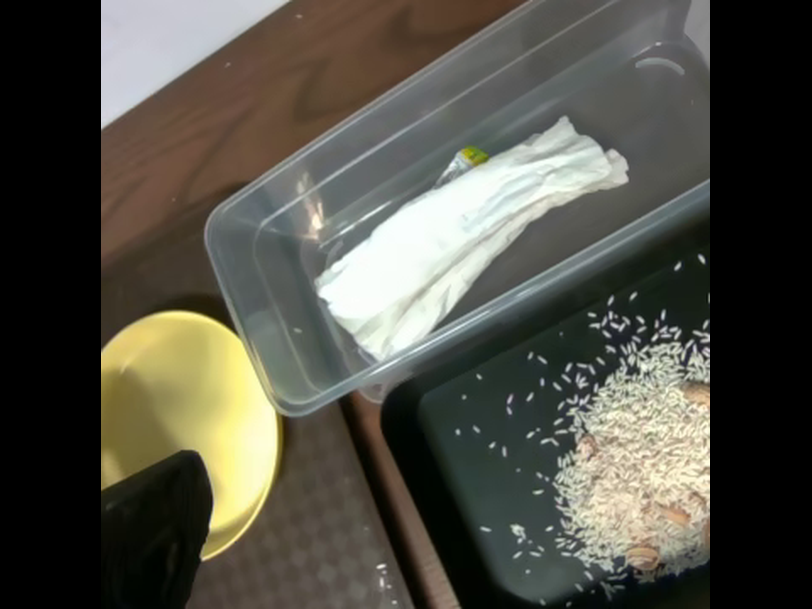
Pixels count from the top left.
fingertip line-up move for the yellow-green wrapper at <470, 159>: Left: 0.1 inches / up: 0.4 inches
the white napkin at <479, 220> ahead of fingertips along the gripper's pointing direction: 10.1 inches
